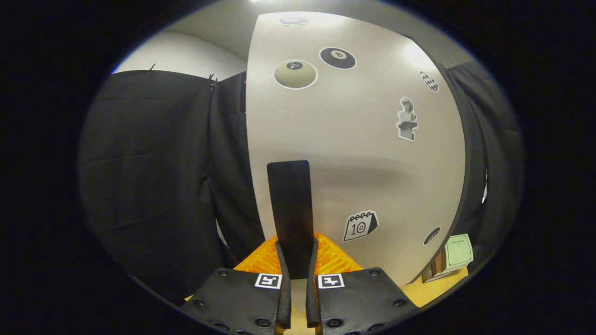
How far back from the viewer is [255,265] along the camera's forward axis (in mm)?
83

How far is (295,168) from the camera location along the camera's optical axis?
4.77 inches

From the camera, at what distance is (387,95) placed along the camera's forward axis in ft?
0.477

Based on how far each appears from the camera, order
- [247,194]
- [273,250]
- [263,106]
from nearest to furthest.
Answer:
1. [273,250]
2. [263,106]
3. [247,194]

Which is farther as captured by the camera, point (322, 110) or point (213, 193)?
point (213, 193)

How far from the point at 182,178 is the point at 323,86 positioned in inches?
33.21

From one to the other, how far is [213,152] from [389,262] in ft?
2.861

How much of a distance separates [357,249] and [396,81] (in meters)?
0.283

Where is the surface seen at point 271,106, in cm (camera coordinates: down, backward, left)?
(-7.8, -14.1, 2.9)

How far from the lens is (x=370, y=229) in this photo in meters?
0.161

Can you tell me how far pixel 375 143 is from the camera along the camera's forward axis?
0.493ft

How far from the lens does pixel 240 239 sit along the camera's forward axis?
0.743 m

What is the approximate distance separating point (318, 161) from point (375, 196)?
8.6cm

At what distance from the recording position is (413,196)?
162mm

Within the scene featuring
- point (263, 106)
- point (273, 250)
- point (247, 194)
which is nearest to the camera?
point (273, 250)

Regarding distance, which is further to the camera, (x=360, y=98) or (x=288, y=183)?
(x=360, y=98)

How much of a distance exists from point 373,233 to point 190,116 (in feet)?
3.001

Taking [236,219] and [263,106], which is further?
[236,219]

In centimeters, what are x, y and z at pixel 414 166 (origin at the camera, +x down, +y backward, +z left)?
(-0.7, -15.7, -15.9)

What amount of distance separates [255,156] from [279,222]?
0.075 meters

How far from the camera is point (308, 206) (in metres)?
0.123

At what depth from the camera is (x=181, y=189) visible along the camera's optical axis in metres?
0.625

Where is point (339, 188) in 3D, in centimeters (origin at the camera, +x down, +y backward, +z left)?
(2.2, -15.3, -4.4)
